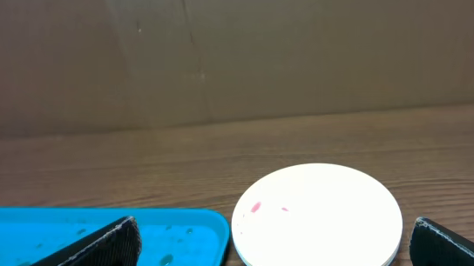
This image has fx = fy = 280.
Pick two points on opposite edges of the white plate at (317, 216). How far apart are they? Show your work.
Physical span ~ 17.5 cm
Opposite edges: (232, 224), (402, 224)
Span in the image = 402 - 232 = 170 px
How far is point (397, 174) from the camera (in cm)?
40.1
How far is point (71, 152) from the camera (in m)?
0.585
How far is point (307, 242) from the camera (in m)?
0.300
